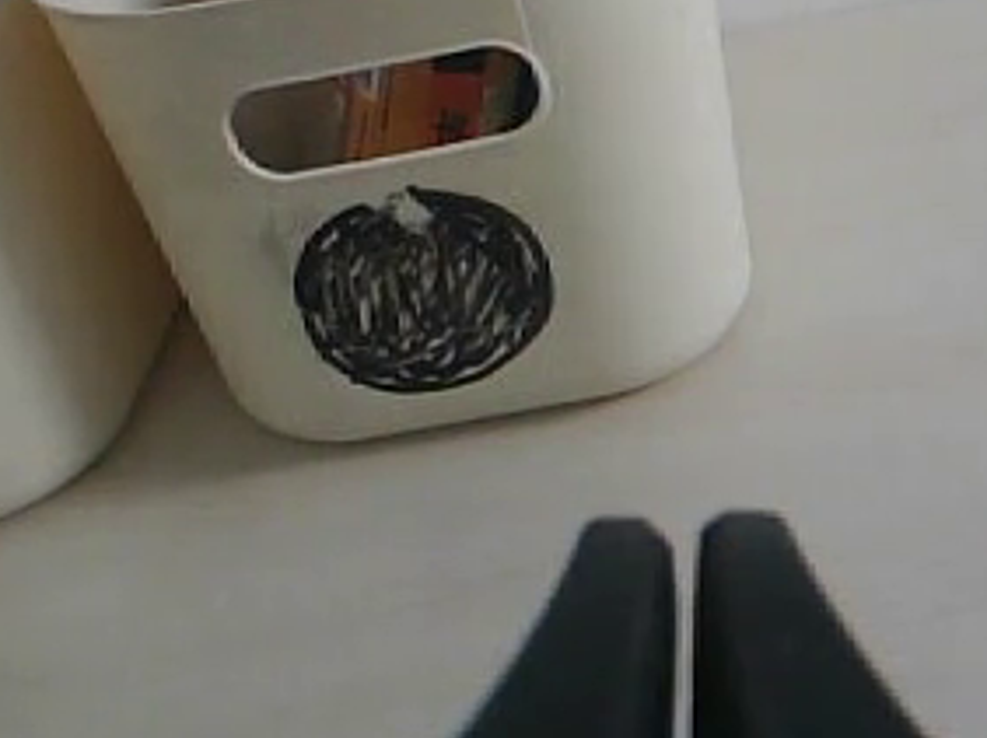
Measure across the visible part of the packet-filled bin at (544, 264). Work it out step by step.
Real size ≈ 15.9 cm
Edge pixels: (109, 130), (715, 20)
Size in pixels = √((715 − 109)² + (130 − 20)²) = 616 px
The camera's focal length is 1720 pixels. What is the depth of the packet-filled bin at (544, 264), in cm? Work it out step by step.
Distance = focal length × real size ÷ size in pixels = 1720 × 15.9 ÷ 616 = 44.4 cm
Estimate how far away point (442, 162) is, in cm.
43.9
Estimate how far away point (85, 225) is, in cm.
50.2
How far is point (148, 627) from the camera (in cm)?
44.4
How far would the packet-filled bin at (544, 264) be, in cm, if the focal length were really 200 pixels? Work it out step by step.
Distance = focal length × real size ÷ size in pixels = 200 × 15.9 ÷ 616 = 5.2 cm
